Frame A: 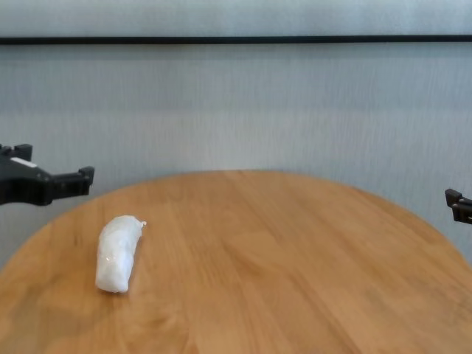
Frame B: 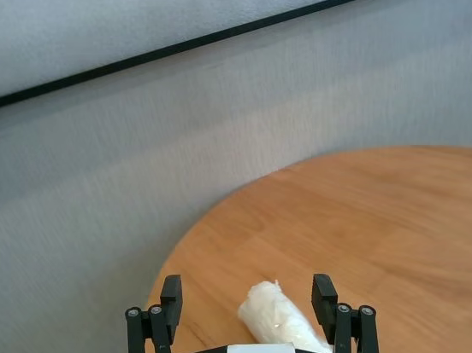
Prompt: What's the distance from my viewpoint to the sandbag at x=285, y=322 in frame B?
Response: About 11.0 inches.

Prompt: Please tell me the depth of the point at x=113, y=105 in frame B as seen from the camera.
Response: About 17.8 inches.

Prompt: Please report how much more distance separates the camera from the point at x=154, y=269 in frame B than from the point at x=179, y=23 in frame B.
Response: About 5.9 inches.

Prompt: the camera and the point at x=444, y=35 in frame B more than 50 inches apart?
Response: No.

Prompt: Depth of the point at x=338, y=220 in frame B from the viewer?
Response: About 17.7 inches.

